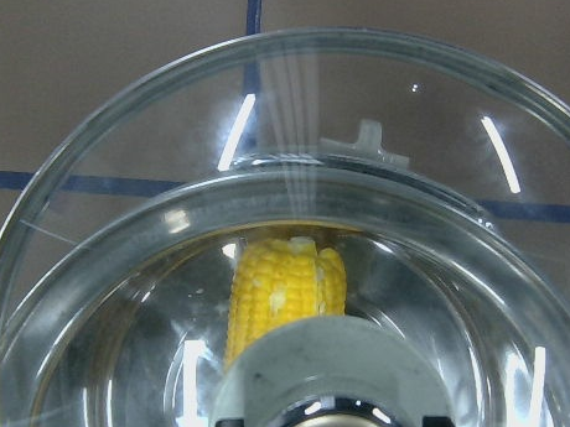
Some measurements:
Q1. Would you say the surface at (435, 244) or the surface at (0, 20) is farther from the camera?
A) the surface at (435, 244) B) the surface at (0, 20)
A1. B

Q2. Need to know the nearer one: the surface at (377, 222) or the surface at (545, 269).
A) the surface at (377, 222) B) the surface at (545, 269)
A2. A

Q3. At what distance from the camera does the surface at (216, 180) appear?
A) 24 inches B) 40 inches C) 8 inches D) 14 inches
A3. C

